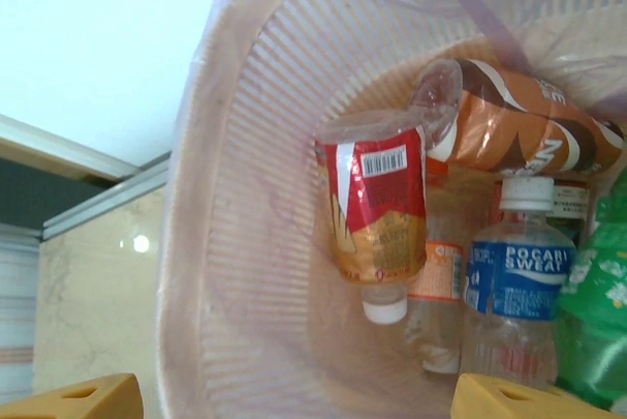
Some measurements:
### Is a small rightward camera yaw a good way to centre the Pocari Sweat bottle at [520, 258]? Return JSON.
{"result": "yes"}

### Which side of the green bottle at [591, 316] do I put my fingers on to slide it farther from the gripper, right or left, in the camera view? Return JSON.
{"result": "left"}

